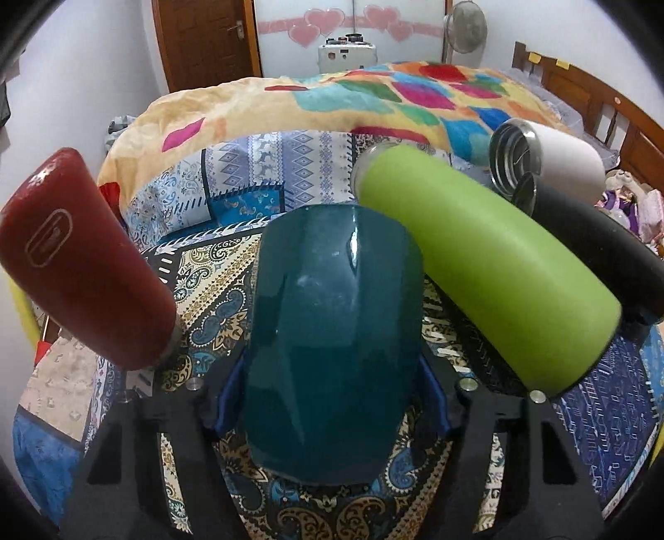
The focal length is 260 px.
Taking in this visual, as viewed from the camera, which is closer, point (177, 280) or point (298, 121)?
point (177, 280)

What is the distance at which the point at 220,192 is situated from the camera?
1.054 ft

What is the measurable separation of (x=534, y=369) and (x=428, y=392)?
0.051m

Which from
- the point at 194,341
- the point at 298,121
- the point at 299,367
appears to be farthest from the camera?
the point at 298,121

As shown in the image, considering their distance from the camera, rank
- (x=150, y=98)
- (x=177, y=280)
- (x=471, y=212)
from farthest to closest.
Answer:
(x=150, y=98) > (x=177, y=280) > (x=471, y=212)

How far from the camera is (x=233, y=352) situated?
8.8cm

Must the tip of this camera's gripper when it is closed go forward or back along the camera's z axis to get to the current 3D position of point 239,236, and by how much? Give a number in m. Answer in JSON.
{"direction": "forward", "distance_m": 0.057}

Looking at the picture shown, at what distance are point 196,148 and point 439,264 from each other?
37.3cm

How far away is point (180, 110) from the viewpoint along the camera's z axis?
0.439m

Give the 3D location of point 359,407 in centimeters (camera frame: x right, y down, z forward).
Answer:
(0.7, 4.0, 6.5)

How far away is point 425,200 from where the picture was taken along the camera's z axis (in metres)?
0.120

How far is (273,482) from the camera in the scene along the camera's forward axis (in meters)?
0.083

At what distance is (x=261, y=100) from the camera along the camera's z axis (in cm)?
36.5

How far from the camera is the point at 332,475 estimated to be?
6.1 cm

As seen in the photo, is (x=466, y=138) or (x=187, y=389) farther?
(x=466, y=138)

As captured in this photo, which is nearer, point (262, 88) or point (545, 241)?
point (545, 241)

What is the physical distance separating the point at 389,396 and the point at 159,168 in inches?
17.99

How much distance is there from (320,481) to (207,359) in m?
0.094

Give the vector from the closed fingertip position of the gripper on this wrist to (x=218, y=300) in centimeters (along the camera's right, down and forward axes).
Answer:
(-7.3, -1.3, 2.0)

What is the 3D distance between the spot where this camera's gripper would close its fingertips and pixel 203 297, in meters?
0.089

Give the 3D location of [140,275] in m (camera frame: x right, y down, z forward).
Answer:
(-0.091, 0.004, 0.096)

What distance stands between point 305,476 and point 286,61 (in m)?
2.031

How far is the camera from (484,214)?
0.332 feet

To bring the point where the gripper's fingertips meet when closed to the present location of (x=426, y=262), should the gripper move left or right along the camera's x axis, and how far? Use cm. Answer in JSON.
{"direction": "right", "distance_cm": 4.9}

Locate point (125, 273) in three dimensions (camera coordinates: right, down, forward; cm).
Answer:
(-9.1, 0.3, 8.4)

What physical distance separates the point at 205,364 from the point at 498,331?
0.150 m

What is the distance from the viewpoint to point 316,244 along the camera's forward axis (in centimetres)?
7.8
